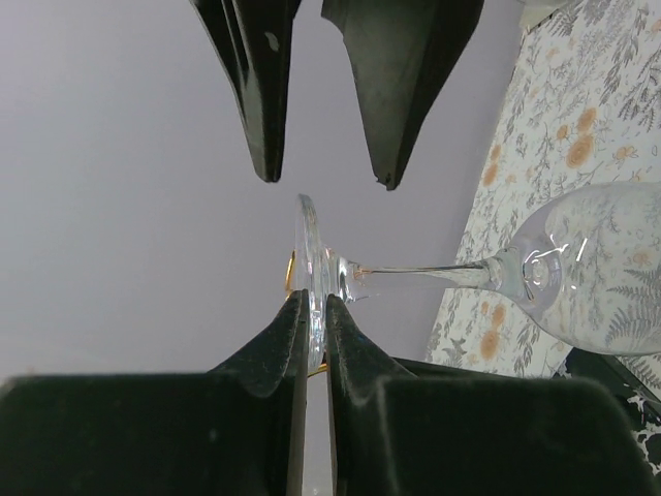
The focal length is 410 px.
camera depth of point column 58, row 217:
26.3 inches
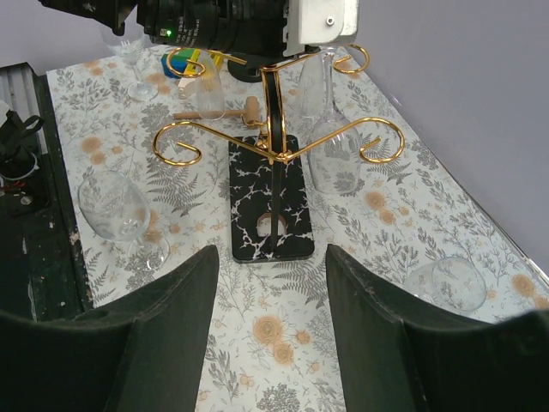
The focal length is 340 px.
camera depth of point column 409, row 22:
26.4 inches
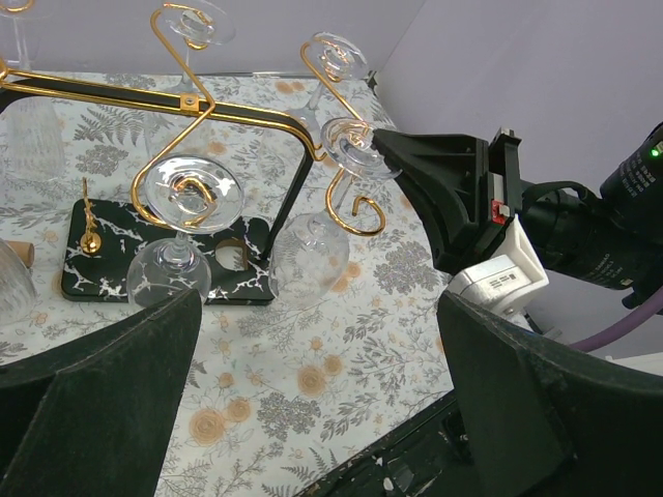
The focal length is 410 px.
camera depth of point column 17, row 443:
2.4 inches
